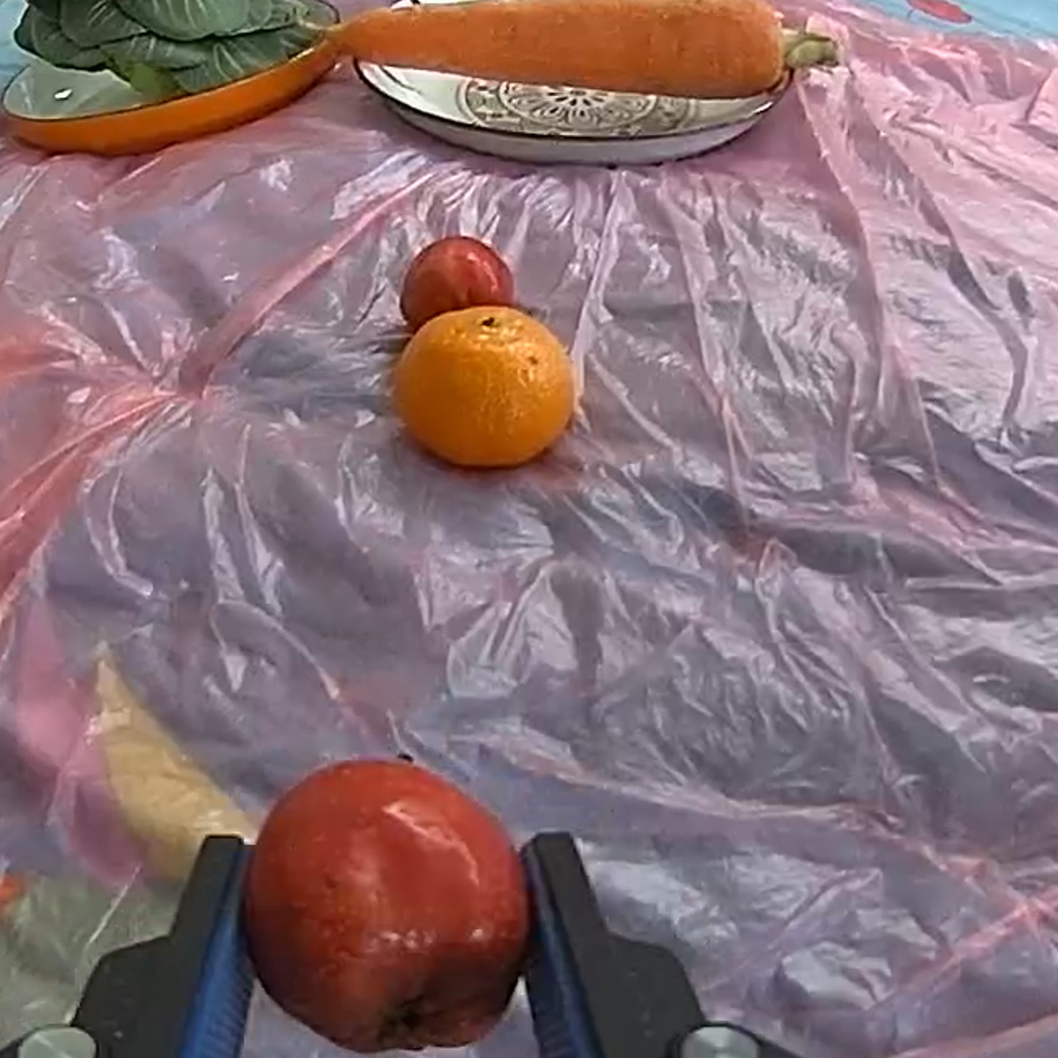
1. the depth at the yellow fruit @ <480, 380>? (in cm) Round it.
about 24 cm
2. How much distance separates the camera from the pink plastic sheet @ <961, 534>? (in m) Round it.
about 0.21 m
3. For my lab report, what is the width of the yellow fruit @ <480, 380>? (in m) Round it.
about 0.05 m
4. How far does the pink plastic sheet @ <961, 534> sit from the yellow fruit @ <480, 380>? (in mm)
about 125 mm
